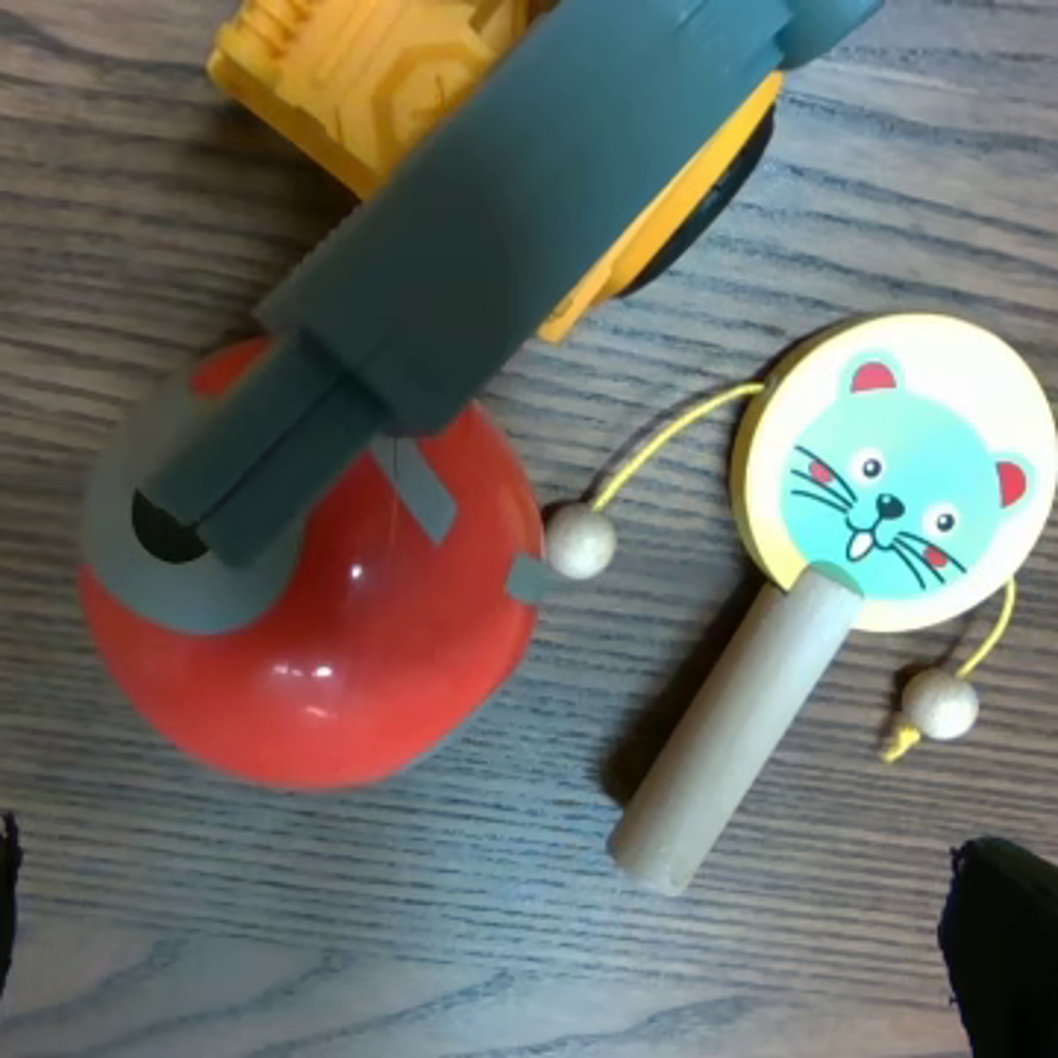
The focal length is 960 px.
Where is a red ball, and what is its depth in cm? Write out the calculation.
Position in the image: (310, 700)
Edges: (138, 709), (539, 547)
Size in the image = sqrt((539 - 138)^2 + (709 - 547)^2) = 432 px
Physical size ≈ 5.0 cm
Distance = focal length * physical size / size in the image = 960 * 5.0 / 432 = 11.1 cm
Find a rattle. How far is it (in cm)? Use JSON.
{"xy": [897, 439], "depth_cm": 14.6}
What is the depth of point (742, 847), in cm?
17.6
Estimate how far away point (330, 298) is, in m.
0.060
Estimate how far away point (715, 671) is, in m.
0.157
